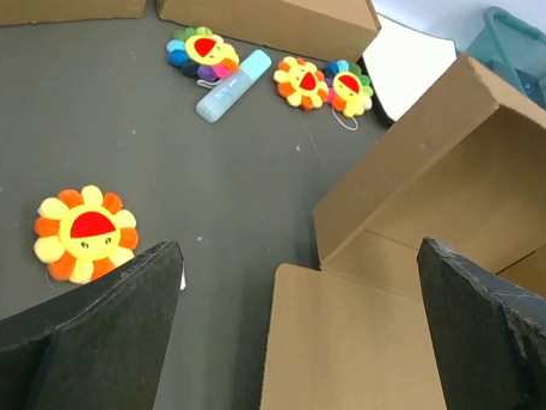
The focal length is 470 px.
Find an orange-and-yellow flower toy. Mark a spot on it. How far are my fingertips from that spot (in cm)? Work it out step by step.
Where the fingertips would meet: at (298, 252), depth ≈ 14.9 cm
Orange-and-yellow flower toy: at (89, 236), depth ≈ 31.0 cm
Ahead = object depth - fingertip depth = 31.0 - 14.9 = 16.1 cm
Right of the fingertips ≈ -13.8 cm
Down from the fingertips ≈ 1.0 cm
Distance = sqrt(ahead^2 + right^2 + down^2) = sqrt(16.1^2 + (-13.8)^2 + 1.0^2) = 21.2 cm
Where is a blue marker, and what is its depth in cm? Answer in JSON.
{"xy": [232, 89], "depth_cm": 45.5}
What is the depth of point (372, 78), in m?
0.59
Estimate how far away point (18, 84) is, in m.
0.36
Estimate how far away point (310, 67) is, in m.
0.53
